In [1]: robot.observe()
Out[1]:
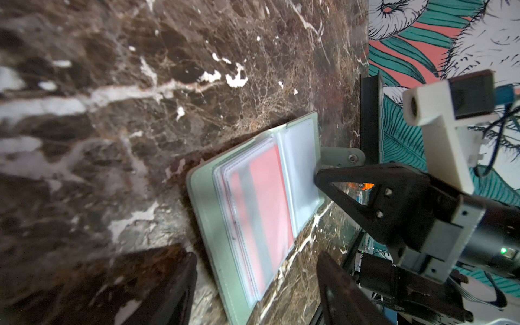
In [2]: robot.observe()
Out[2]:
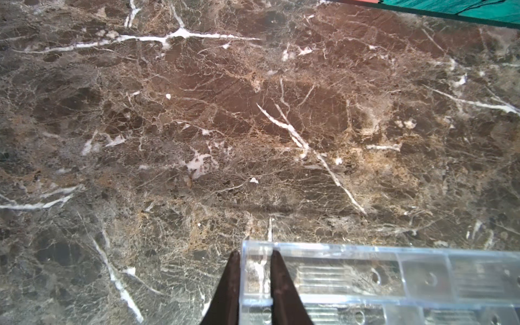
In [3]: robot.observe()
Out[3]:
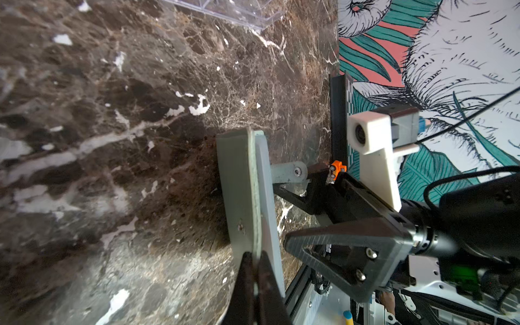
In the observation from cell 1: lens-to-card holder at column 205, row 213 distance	9cm
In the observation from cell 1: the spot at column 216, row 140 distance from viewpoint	11cm
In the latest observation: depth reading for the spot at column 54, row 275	8cm
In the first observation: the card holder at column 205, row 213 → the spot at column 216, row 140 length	4cm
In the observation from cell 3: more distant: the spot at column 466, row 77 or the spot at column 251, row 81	the spot at column 466, row 77
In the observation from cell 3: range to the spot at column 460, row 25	47cm
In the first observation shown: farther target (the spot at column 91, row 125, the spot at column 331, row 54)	the spot at column 331, row 54
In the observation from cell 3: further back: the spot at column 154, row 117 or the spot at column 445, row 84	the spot at column 445, row 84
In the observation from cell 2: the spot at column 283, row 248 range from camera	19cm
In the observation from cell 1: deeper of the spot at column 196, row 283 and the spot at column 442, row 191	the spot at column 442, row 191
